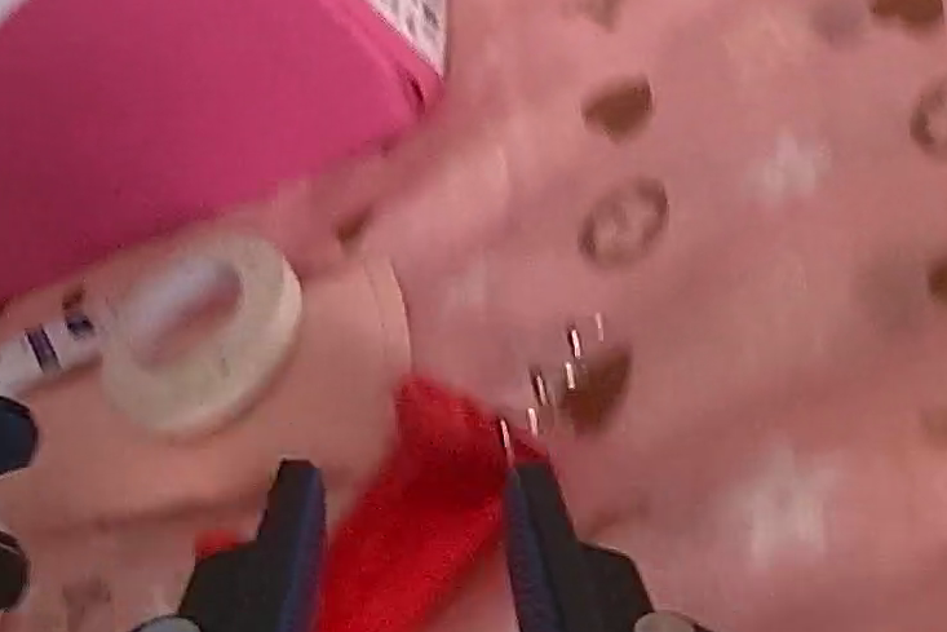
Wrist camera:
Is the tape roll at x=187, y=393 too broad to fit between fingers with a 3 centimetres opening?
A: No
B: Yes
B
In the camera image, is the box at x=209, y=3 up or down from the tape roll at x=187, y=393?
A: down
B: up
B
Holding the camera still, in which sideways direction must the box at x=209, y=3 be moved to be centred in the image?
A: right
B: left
A
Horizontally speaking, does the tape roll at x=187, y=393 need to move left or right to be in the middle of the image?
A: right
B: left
A
